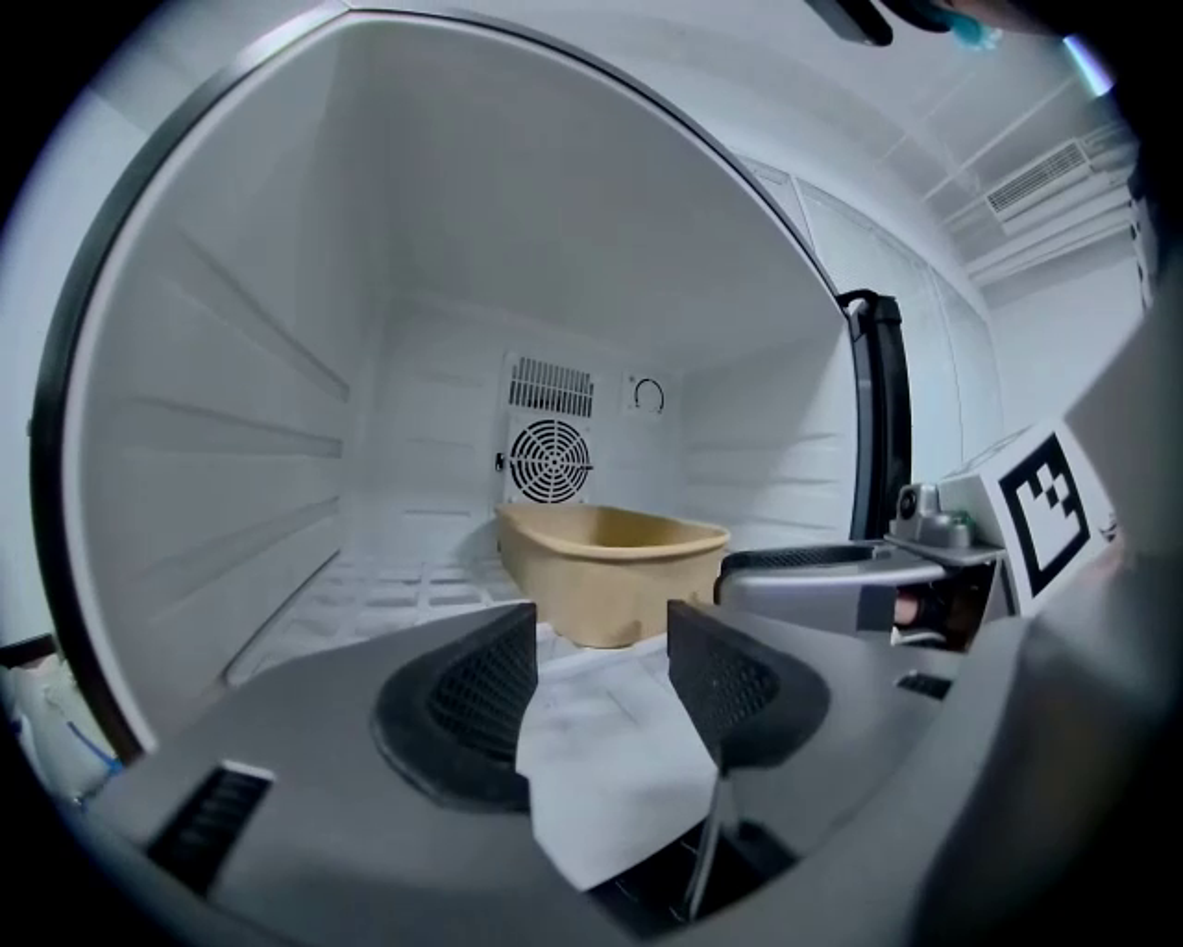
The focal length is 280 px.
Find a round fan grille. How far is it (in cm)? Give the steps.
Position in the image: (548, 455)
Opposite edges: (511, 461), (588, 461)
Size in pixels = 588 - 511 = 77 px
Physical size ≈ 7.8 cm
Depth = focal length × physical size / size in pixels = 280 × 7.8 / 77 = 28.4 cm
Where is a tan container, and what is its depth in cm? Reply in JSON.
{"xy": [601, 570], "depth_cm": 11.6}
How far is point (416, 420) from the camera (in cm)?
20.9
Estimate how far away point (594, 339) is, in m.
0.281
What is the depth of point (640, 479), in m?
0.331
